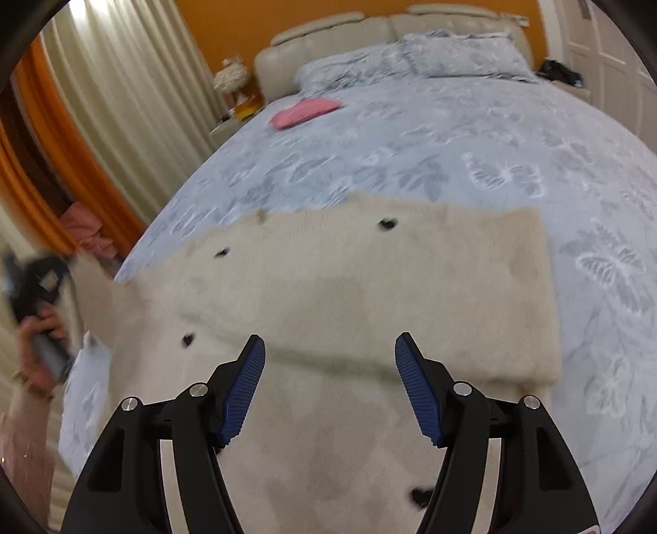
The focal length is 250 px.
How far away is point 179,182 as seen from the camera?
4.246 ft

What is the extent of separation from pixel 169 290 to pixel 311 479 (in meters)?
0.325

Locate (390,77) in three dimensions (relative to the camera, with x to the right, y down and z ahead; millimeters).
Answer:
(280, -914, 890)

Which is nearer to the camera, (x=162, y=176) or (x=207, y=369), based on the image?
(x=207, y=369)

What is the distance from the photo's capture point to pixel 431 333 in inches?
7.10

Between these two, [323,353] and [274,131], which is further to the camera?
[274,131]

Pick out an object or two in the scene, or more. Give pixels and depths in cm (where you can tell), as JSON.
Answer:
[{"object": "blue butterfly bedspread", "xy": [451, 139], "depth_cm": 38.4}, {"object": "cream headboard", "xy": [328, 37]}, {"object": "cream knitted cardigan", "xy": [369, 296], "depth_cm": 22.2}]

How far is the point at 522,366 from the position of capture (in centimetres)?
13.3

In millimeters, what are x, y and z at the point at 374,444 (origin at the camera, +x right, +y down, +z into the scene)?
(30, 113, 142)

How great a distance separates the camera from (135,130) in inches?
36.68

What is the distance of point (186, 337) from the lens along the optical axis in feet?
0.848

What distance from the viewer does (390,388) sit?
0.165m

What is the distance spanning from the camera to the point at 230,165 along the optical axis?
63.3 centimetres

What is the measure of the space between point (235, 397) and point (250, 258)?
25.9cm

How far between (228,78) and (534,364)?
2.115 metres

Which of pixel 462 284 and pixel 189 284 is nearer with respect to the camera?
pixel 462 284

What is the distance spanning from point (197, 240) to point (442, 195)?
392 millimetres

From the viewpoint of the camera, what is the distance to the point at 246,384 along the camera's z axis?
0.290 feet
